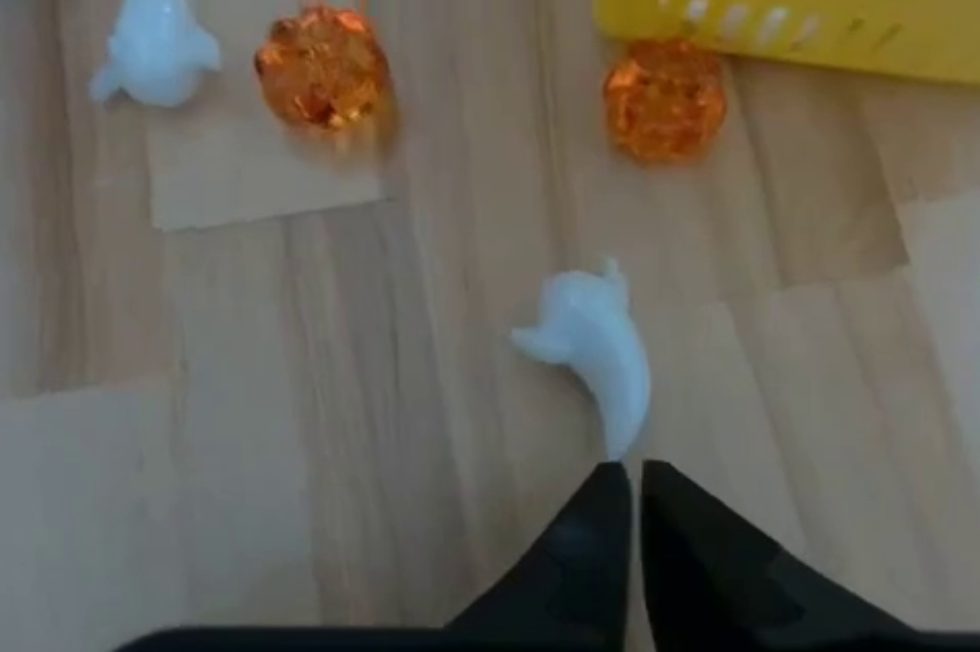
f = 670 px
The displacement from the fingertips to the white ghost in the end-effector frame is 1 cm left, 2 cm up and 1 cm forward.
